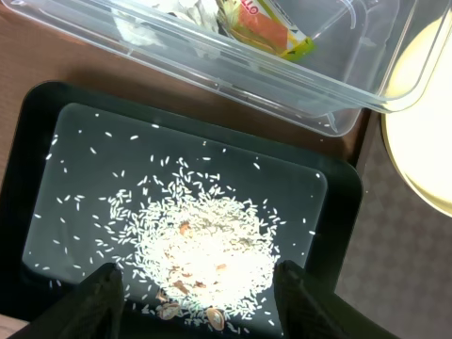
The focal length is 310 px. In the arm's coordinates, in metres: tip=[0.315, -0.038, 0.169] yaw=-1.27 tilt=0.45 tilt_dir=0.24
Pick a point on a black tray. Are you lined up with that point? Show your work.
Black tray: pixel (10, 234)
Going straight down, the gripper lands at: (187, 206)
Gap right in the picture ≈ -0.150 m
Gap up in the picture ≈ -0.024 m
Picture right, in the arm's axes = (cos(yaw), sin(yaw)) = (cos(-1.27), sin(-1.27)) = (0.296, -0.955)
Picture up, in the arm's axes = (-sin(yaw), cos(yaw)) = (0.955, 0.296)
Move = gap right * picture right + gap up * picture up = -0.150 * (0.296, -0.955) + (-0.024) * (0.955, 0.296) = (-0.067, 0.136) m
Goal = tip + move = (0.315, -0.038) + (-0.067, 0.136) = (0.248, 0.098) m
Length of the move = sqrt((-0.067)^2 + 0.136^2) = 0.152 m
Lined up (within 0.02 m)? 0.152 >= 0.02, so no
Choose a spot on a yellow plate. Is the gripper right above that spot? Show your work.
Yellow plate: pixel (447, 122)
Going straight down, the gripper lands at: (187, 206)
Gap right in the picture ≈ 0.231 m
Gap up in the picture ≈ 0.075 m
Picture right, in the arm's axes = (cos(yaw), sin(yaw)) = (cos(-1.27), sin(-1.27)) = (0.296, -0.955)
Picture up, in the arm's axes = (-sin(yaw), cos(yaw)) = (0.955, 0.296)
Move = gap right * picture right + gap up * picture up = 0.231 * (0.296, -0.955) + 0.075 * (0.955, 0.296) = (0.140, -0.198) m
Goal = tip + move = (0.315, -0.038) + (0.140, -0.198) = (0.455, -0.236) m
Length of the move = sqrt(0.140^2 + (-0.198)^2) = 0.242 m
Lined up (within 0.02 m)? 0.242 >= 0.02, so no
